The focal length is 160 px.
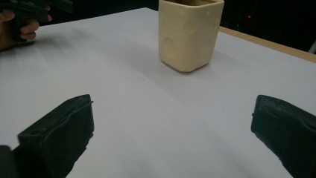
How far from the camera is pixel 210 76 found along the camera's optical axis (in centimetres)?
27.8

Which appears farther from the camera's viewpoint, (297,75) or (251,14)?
(251,14)

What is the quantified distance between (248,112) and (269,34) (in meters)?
1.622

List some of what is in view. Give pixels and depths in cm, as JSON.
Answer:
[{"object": "cup", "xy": [190, 33], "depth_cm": 23.5}]

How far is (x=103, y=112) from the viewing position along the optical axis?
214 mm

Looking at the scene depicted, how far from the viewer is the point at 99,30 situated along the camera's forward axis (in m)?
0.449

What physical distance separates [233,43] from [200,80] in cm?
18.1

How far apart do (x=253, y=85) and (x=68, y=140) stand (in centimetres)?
27.2

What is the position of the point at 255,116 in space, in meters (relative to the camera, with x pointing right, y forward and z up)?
(0.049, 0.080, -0.014)

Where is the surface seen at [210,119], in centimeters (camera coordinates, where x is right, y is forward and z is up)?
(6.7, 20.5, -3.9)

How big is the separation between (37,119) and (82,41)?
0.245 m

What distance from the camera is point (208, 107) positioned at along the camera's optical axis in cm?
22.2

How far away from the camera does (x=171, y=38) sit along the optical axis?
0.258m

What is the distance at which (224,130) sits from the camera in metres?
0.191

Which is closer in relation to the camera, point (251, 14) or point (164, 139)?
point (164, 139)

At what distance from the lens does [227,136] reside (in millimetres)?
184

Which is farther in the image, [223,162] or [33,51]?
[33,51]

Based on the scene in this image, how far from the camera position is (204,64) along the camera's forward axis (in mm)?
293
